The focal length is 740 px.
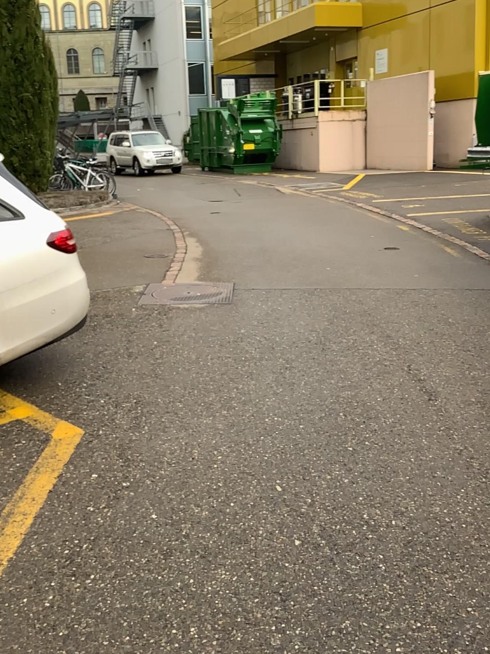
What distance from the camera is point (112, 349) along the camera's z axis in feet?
16.1

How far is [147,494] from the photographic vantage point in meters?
3.17

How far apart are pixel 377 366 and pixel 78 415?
1.86m

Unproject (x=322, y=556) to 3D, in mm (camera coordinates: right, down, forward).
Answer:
(280, 826, 2726)

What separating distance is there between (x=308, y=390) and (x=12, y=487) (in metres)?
1.76

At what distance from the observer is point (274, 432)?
3.76 meters

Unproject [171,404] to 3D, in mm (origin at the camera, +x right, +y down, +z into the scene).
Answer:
(-407, 427, 4092)

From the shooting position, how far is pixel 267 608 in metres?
2.46

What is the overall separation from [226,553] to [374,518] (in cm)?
62

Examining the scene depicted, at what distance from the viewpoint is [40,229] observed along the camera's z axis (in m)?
4.12

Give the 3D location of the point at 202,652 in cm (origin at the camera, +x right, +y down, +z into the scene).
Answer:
(-13, 97, 227)

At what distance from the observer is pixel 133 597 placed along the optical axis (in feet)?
8.24

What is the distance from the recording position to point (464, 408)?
13.2 ft

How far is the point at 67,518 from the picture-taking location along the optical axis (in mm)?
2980

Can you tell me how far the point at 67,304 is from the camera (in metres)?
4.34

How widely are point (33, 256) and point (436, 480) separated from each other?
242 cm
